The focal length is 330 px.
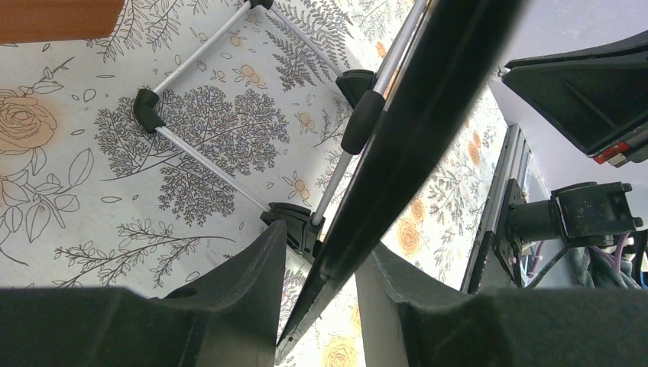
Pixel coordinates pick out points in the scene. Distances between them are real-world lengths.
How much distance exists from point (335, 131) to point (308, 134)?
0.116 ft

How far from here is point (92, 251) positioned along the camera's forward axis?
0.514 feet

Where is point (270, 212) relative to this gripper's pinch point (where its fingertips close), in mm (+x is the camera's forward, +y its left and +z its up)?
(79, 36, 1)

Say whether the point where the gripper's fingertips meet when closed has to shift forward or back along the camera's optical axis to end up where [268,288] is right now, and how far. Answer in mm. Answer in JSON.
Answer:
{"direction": "back", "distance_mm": 51}

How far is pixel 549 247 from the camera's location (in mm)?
633

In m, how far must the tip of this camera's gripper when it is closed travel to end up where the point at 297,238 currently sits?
0.082

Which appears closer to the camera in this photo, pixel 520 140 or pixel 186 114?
pixel 186 114

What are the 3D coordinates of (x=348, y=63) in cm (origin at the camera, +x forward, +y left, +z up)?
(34.3, -2.4, 12.9)

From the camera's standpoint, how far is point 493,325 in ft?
0.111

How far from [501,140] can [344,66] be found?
0.448 m

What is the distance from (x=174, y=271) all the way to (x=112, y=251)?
0.032 metres

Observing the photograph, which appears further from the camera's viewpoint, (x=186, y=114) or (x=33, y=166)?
(x=186, y=114)

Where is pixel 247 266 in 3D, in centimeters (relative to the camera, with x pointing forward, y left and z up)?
(9.2, 2.2, -2.2)

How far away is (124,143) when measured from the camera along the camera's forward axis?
0.583 ft

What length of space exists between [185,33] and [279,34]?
8.8 centimetres

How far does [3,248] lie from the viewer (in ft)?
0.448

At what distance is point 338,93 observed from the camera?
319 mm

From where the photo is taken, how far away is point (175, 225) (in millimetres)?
186

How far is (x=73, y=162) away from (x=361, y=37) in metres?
0.313

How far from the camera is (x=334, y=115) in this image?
0.307 metres

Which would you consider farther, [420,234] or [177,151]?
[420,234]

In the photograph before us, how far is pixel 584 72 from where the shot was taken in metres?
0.213

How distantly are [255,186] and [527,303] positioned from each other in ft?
0.683

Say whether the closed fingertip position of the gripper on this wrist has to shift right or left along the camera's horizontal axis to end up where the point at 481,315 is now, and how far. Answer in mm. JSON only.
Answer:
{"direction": "right", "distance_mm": 20}

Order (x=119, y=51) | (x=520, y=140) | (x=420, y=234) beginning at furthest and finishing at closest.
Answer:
1. (x=520, y=140)
2. (x=420, y=234)
3. (x=119, y=51)

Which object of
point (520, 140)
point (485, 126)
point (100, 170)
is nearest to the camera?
point (100, 170)

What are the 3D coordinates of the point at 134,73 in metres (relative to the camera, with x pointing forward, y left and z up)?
(0.191, 0.112, 0.067)
